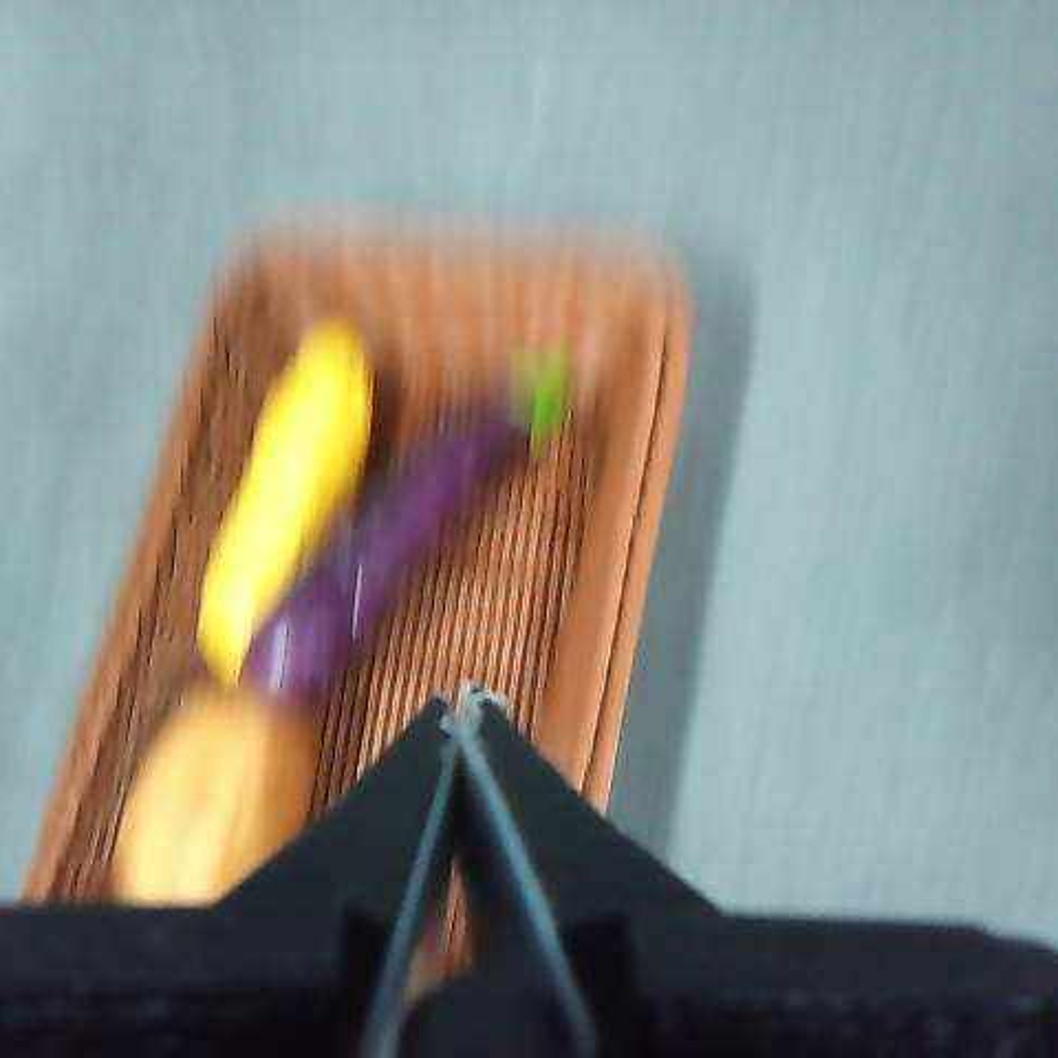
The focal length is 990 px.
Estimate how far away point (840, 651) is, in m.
0.37
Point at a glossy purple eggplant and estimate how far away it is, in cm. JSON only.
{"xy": [378, 556], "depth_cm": 33.7}
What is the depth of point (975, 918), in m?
0.33
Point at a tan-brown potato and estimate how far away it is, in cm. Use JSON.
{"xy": [212, 799], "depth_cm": 32.4}
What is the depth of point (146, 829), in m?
0.33
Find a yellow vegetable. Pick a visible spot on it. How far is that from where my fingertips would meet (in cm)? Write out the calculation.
Where the fingertips would meet: at (470, 717), depth ≈ 13.4 cm
Yellow vegetable: at (285, 494), depth ≈ 36.7 cm
Forward = object depth - fingertip depth = 36.7 - 13.4 = 23.3 cm
Right of the fingertips ≈ -6.9 cm
Down from the fingertips ≈ -3.7 cm
Straight-line distance = sqrt(forward^2 + right^2 + down^2) = sqrt(23.3^2 + (-6.9)^2 + (-3.7)^2) = 24.6 cm
